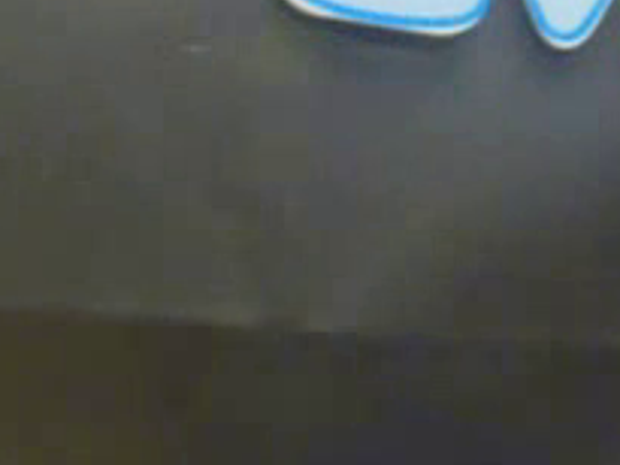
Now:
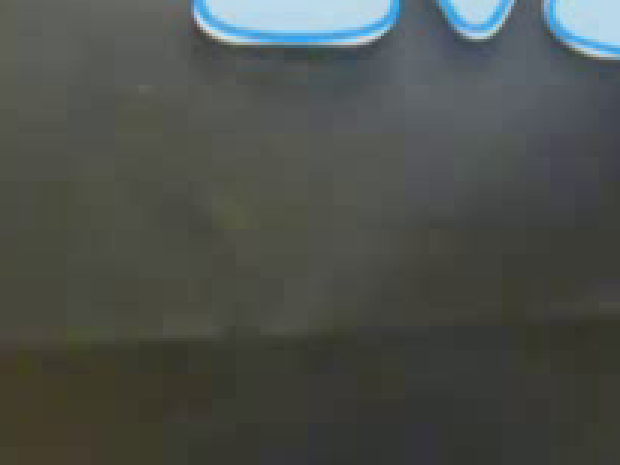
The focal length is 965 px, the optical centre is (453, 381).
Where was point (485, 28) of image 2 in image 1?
[571, 37]
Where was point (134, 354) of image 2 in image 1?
[156, 333]
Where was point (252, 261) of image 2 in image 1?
[297, 248]
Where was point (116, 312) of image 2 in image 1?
[143, 285]
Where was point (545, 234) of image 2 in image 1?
[598, 256]
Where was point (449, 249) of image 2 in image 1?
[500, 260]
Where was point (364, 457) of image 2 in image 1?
out of view
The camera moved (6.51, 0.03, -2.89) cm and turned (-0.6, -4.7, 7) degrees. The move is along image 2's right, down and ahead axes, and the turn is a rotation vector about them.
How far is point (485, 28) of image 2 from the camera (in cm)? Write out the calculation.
In image 1: (571, 37)
Lens distortion: too large to triangulate
Depth by eye ~ 57.4 cm
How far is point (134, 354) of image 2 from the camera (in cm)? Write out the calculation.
In image 1: (156, 333)
Lens distortion: too large to triangulate
Depth by eye ~ 54.4 cm
